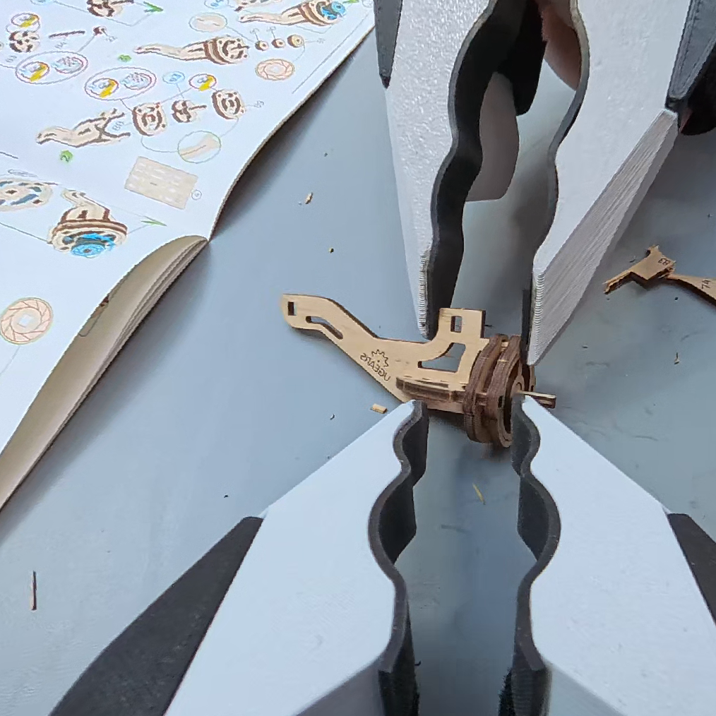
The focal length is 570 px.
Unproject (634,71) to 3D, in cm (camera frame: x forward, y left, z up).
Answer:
(12.7, -6.2, 6.1)

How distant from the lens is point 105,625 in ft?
0.503

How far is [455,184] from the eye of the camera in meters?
0.157

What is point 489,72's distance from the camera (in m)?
0.159

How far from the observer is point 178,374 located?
0.631 ft

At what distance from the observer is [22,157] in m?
0.248

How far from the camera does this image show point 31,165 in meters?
0.245

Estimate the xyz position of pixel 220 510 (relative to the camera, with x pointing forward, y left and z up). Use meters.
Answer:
(0.166, 0.037, -0.045)

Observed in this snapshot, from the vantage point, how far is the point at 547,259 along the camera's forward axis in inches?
5.38

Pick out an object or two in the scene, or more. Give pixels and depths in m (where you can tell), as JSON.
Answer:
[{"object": "booklet", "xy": [37, 188], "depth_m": 0.226}, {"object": "wooden model", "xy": [455, 365]}]

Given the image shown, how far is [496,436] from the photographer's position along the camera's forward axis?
149 mm
